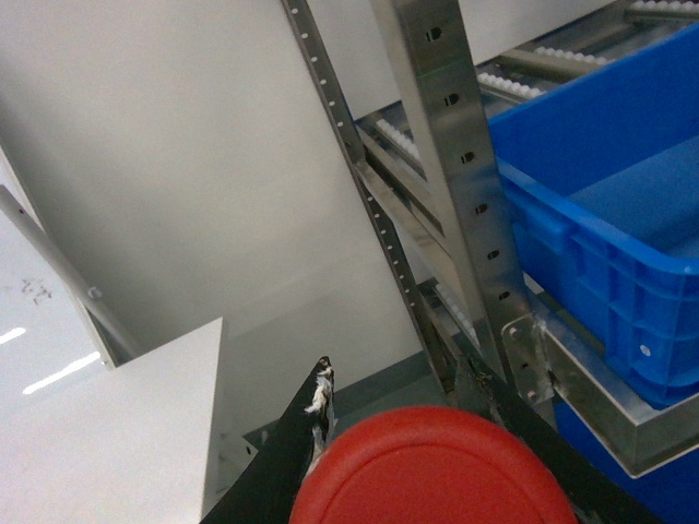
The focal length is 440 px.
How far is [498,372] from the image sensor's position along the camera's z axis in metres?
0.51

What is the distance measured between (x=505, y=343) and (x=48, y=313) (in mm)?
886

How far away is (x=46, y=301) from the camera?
88.0cm

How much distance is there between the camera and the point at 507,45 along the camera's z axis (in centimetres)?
114.2

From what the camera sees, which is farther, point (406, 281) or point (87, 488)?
point (406, 281)

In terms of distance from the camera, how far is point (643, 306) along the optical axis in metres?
0.33

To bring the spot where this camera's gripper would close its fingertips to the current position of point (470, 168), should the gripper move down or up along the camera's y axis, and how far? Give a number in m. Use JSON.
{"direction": "up", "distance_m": 0.111}

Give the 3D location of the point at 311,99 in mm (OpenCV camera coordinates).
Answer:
(-116, -424, 1076)

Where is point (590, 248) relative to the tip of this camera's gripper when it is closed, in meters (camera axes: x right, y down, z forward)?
(0.179, -0.042, 0.254)

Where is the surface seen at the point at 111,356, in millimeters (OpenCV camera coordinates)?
(-506, 173, 895)

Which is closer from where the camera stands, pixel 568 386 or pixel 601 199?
pixel 568 386

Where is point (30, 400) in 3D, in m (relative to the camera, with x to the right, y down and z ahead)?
(-0.674, 0.263, 0.894)

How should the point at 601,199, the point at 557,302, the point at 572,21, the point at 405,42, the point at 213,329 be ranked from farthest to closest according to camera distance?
the point at 572,21 → the point at 213,329 → the point at 601,199 → the point at 557,302 → the point at 405,42

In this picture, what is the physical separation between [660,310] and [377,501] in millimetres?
337

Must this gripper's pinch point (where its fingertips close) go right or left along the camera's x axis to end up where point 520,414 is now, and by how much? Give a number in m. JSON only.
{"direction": "right", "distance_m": 0.018}

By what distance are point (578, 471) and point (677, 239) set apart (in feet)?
1.85

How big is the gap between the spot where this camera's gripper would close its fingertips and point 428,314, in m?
1.12

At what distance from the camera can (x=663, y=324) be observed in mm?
325

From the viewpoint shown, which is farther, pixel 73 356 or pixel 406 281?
pixel 406 281

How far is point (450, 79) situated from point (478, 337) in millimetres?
288

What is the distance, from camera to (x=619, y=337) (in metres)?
0.39

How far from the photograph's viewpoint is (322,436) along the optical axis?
0.07m

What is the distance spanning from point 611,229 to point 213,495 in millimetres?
523

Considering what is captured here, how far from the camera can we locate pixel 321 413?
2.94 inches

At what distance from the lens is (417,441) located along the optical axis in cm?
6.6

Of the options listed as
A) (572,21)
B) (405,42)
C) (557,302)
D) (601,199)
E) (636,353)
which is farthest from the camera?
(572,21)

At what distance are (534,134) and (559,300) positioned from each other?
21.7cm
